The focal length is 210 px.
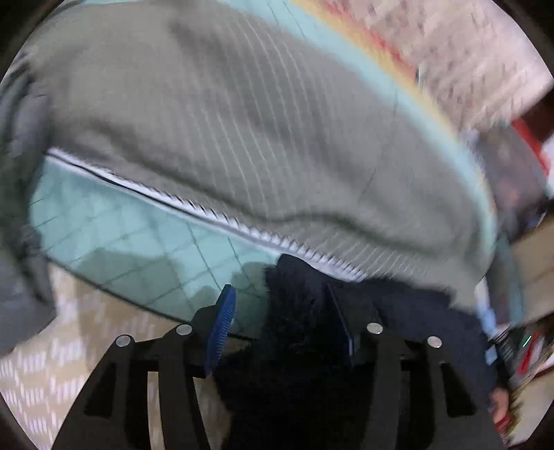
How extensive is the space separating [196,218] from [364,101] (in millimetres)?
225

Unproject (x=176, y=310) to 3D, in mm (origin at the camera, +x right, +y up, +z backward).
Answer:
(-77, -59, -144)

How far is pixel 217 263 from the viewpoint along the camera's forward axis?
0.174 metres

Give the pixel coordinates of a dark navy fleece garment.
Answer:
(312,312)

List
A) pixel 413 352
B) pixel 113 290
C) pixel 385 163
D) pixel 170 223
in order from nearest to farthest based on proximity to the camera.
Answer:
pixel 413 352, pixel 113 290, pixel 170 223, pixel 385 163

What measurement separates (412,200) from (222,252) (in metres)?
0.255

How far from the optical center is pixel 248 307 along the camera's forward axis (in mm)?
172

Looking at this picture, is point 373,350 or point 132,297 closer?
point 373,350

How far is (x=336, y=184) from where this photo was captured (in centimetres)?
21.3

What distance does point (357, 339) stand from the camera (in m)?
0.071

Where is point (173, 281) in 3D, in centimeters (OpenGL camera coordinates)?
(-8.2, -3.7, -15.1)

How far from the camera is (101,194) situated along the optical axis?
0.435 feet

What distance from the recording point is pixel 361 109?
19.8 cm

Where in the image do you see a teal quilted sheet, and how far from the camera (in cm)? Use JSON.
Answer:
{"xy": [139, 235], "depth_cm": 14.7}

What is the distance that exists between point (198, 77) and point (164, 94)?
3.6 cm

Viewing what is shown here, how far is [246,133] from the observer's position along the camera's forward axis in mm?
178

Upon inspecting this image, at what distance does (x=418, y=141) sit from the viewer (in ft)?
0.741

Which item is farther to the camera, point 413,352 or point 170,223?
point 170,223
